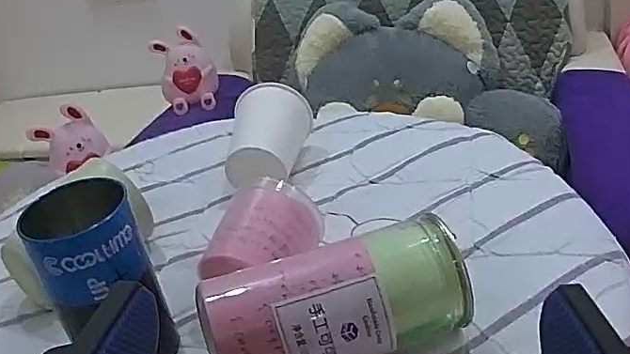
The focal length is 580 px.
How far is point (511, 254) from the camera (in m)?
0.353
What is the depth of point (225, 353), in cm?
25.0
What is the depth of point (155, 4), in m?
1.457
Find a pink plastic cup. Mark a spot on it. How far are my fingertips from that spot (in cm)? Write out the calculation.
Where the fingertips would meet: pixel (351, 300), depth ≈ 12.9 cm
Pink plastic cup: pixel (270, 219), depth ≈ 34.3 cm
Ahead = object depth - fingertip depth = 34.3 - 12.9 = 21.4 cm
Right of the fingertips ≈ -4.6 cm
Down from the fingertips ≈ 1.0 cm
Straight-line distance = sqrt(ahead^2 + right^2 + down^2) = sqrt(21.4^2 + (-4.6)^2 + 1.0^2) = 21.9 cm
